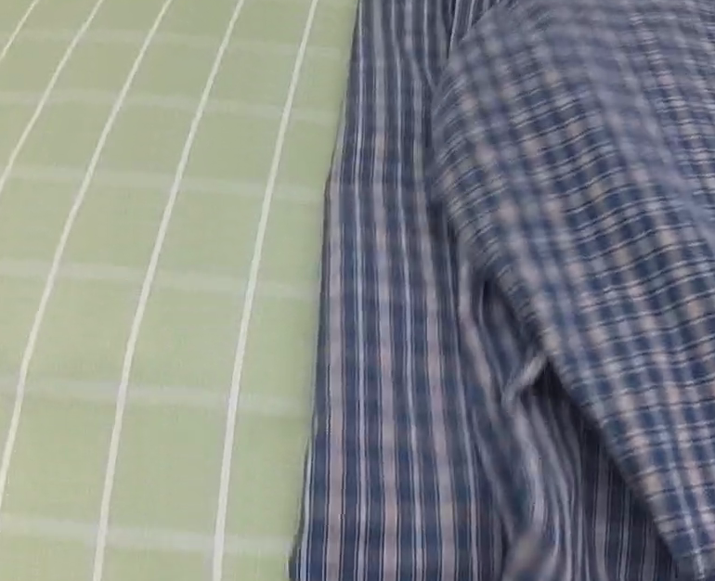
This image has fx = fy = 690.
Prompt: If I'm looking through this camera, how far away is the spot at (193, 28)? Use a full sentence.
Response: The spot at (193, 28) sits 31.2 centimetres from the camera.

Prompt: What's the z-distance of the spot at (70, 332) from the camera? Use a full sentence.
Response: Relative to the camera, the spot at (70, 332) sits at a depth of 22.2 centimetres.

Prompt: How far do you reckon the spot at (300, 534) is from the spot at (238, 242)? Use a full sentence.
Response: The estimated distance from the spot at (238, 242) to the spot at (300, 534) is 10.7 centimetres.

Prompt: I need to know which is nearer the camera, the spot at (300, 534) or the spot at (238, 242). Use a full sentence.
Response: The nearer to the camera, of the spot at (300, 534) and the spot at (238, 242), is the spot at (300, 534).

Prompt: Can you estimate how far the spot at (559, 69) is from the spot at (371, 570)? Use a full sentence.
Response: The straight-line distance between the spot at (371, 570) and the spot at (559, 69) is 21.0 centimetres.

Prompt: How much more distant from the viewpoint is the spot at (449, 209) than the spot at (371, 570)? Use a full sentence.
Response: The difference in camera distance, the spot at (449, 209) minus the spot at (371, 570), is 7.4 centimetres.

